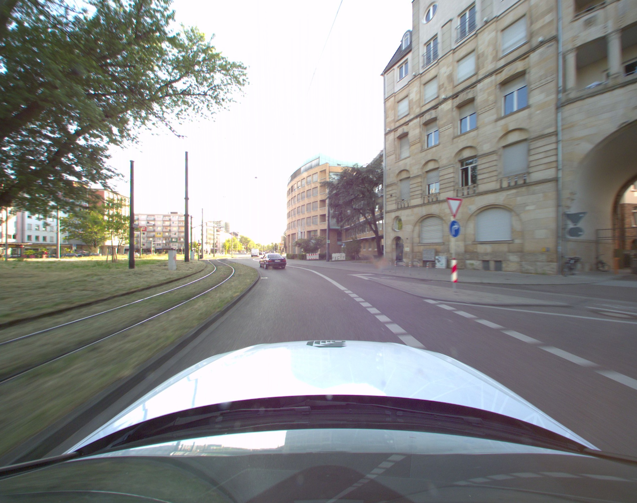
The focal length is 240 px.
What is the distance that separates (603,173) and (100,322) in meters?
26.9

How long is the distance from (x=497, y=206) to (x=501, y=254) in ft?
10.8

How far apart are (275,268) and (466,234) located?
16.1 metres

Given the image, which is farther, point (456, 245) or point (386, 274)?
point (456, 245)

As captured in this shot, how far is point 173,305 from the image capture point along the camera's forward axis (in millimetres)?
6505

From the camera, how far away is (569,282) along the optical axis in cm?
1067

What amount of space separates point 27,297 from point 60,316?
1.91m

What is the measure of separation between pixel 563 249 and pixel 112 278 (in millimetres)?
23051

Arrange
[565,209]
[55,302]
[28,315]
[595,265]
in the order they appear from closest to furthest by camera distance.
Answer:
[28,315] < [55,302] < [565,209] < [595,265]

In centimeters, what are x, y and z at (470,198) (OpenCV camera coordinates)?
(1090, -376, 1762)

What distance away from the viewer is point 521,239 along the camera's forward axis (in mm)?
15165

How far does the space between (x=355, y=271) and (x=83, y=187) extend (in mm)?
16083

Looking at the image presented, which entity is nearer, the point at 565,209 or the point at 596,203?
the point at 565,209

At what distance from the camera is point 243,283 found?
10.7 m

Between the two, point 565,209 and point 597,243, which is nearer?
point 565,209

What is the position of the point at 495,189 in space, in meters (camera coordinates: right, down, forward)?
(11.67, -4.03, 16.16)

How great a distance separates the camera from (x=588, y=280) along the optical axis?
11.2 meters

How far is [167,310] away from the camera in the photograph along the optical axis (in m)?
6.07

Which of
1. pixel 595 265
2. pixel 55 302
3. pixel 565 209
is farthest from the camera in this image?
pixel 595 265

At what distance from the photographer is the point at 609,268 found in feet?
53.0

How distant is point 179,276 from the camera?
43.1 ft

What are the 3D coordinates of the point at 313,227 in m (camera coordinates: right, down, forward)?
(-2.31, -5.54, 59.68)

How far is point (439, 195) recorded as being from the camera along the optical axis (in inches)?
776
